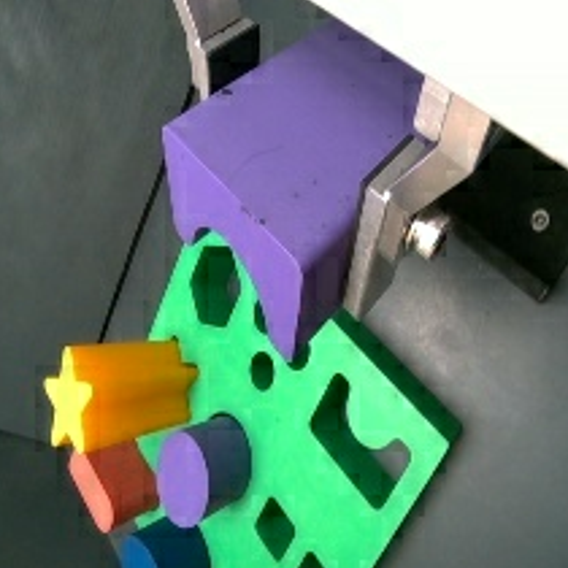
Say which is nearer to the lens: the spot at pixel (323,547) or the spot at pixel (47,555). Answer in a sentence.
Checking the spot at pixel (323,547) against the spot at pixel (47,555), the one with less depth is the spot at pixel (323,547).
Say which is nearer to the lens: the spot at pixel (82,9) or the spot at pixel (501,558). Answer in a sentence.
Checking the spot at pixel (82,9) against the spot at pixel (501,558), the one with less depth is the spot at pixel (501,558).
Say which is nearer to the lens: the spot at pixel (90,174) or the spot at pixel (109,366). Answer in a sentence.
Checking the spot at pixel (90,174) against the spot at pixel (109,366), the one with less depth is the spot at pixel (109,366).
The spot at pixel (515,320) is how far from the spot at pixel (82,9), in cm? Answer in a sentence.
Measured in 3D, the distance from the spot at pixel (82,9) to the spot at pixel (515,320) is 39.9 cm.
Work out how far the spot at pixel (515,320) is from the camera's viewpoint. (in cm) Answer in a sentence.
The distance from the camera to the spot at pixel (515,320) comes out to 27.4 cm.
